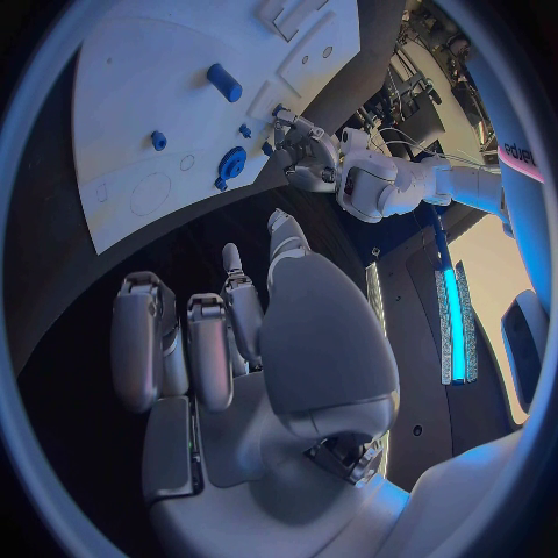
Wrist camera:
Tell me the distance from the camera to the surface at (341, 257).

roughly 2080 millimetres

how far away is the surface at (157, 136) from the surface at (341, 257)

roughly 2244 millimetres

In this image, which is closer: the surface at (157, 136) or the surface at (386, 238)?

the surface at (157, 136)

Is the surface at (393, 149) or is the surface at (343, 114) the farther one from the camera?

the surface at (393, 149)

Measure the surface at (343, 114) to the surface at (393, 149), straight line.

roughly 1034 millimetres

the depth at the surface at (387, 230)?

roughly 2240 millimetres

